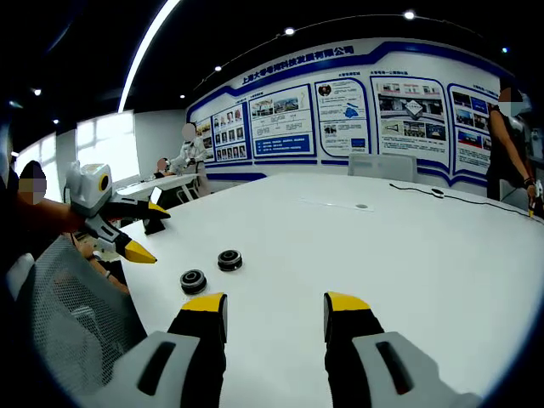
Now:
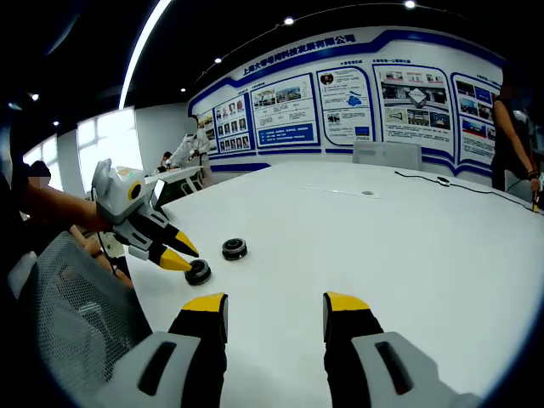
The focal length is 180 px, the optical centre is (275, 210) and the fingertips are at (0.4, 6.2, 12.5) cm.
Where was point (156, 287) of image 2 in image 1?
[152, 294]
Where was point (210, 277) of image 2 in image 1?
[206, 287]
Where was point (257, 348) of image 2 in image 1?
[255, 355]
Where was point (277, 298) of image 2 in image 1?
[273, 308]
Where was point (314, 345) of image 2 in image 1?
[312, 352]
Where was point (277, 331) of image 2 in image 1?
[274, 338]
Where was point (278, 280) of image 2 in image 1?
[273, 291]
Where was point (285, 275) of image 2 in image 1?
[280, 286]
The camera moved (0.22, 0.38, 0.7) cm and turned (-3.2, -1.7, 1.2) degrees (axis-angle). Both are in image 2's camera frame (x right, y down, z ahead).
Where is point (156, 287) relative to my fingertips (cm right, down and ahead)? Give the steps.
In image 1: (152, 294)
Lens distortion: too large to triangulate
Depth: about 22.4 cm
Right of the camera: about -19.1 cm
Down from the camera: about 12.5 cm
From the fingertips = (right, down, depth) - fingertips = (-19.1, 12.5, 22.4) - (0.4, 6.2, 12.5) = (-19.5, 6.3, 9.9) cm
Between the fingers? no
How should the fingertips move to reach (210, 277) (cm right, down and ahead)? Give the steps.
In image 1: (206, 287)
Lens distortion: too large to triangulate
Depth: about 25.0 cm
Right of the camera: about -9.9 cm
Down from the camera: about 10.3 cm
From the fingertips = (right, down, depth) - fingertips = (-9.9, 10.3, 25.0) - (0.4, 6.2, 12.5) = (-10.3, 4.1, 12.5) cm
Between the fingers? no
